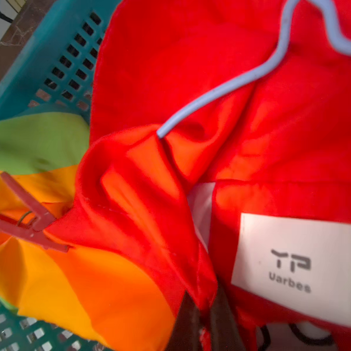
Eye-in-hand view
Distance, the point at (334, 245) to the point at (198, 284) in metres? Just the number.
0.051
Distance, the point at (136, 213) to the point at (86, 280) in metres? Just the number.
0.058
Distance, the point at (101, 196) to the point at (171, 182) in metres? Just the number.
0.042
Quick one: depth of the point at (334, 245) in metres? Just the number.
0.063
Estimate the camera's range to the point at (136, 213). Measure in metres. Just the number.
0.097
How much distance separates the camera from the point at (86, 280) in metres? Just the number.
0.124
In this image, is the point at (101, 196) over 0.2 m away from the camera? True or false?
false
